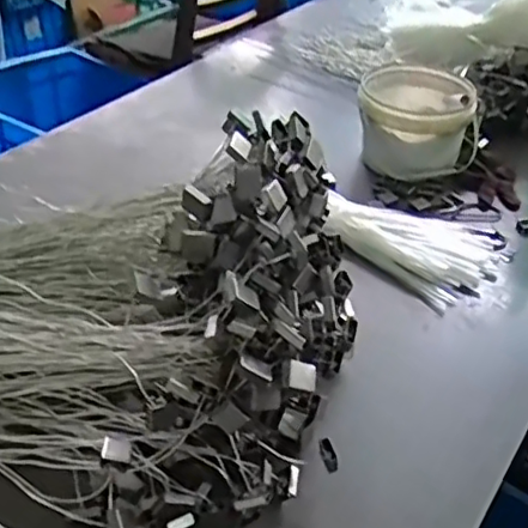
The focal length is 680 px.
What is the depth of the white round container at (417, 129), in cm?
129.3
